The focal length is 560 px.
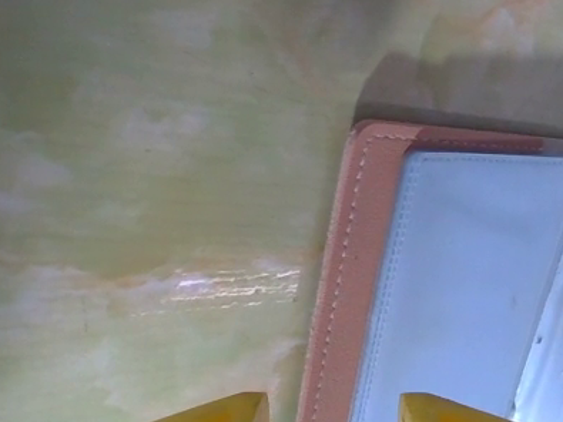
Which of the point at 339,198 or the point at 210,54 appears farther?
the point at 339,198

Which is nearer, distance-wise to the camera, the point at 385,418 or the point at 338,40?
the point at 338,40

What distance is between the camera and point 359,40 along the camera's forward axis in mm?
110

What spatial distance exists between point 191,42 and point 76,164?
0.092 feet

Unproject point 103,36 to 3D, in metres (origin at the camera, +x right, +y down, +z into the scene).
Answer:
(-0.028, -0.028, 0.090)

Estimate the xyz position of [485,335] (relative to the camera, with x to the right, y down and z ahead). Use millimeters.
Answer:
(53, 33, 143)

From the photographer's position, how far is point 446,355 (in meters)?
0.140

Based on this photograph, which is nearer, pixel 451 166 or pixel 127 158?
pixel 127 158

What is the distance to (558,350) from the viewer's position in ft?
0.528

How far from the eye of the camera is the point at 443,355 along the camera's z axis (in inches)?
5.51

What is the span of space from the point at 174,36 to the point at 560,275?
0.385ft

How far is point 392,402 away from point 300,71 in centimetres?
8.6

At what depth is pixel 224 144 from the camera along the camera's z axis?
0.346ft

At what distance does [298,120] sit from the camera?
0.110m

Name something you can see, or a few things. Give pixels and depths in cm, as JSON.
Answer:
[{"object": "card holder", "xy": [499, 325], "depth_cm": 14.4}]

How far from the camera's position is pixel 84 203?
9.8 centimetres

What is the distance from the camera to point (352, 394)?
13.6 cm

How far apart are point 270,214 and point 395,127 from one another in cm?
3.3
